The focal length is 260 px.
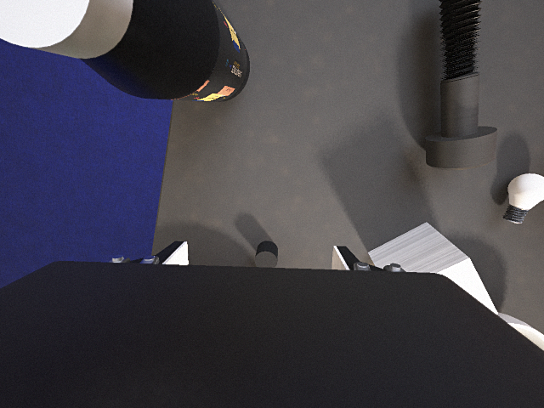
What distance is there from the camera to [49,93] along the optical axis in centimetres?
87.8

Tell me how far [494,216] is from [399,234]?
74 millimetres

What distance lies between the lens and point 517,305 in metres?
0.24

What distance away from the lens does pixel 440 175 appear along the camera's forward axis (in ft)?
0.65

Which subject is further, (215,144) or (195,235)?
(195,235)

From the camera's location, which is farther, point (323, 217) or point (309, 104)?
point (323, 217)

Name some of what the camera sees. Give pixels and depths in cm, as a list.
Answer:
- bottle [148, 48]: 7.0 cm
- bolt [460, 95]: 15.2 cm
- cap [266, 254]: 21.1 cm
- block [432, 257]: 17.9 cm
- bulb [524, 195]: 18.1 cm

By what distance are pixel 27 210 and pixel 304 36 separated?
1.35m

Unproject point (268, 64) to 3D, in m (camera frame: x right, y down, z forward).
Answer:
(-0.003, -0.096, 0.177)

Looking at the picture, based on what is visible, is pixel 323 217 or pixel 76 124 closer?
pixel 323 217

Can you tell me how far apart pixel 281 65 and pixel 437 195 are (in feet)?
0.51

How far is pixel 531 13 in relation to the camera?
0.16m

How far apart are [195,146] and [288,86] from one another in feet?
0.27

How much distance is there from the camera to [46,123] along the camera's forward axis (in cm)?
91.6

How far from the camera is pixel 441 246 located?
0.18 metres

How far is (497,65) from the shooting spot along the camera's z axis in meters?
0.17

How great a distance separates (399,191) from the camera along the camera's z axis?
0.20 metres

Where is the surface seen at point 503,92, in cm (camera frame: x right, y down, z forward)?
(15.8, -7.6, 17.5)
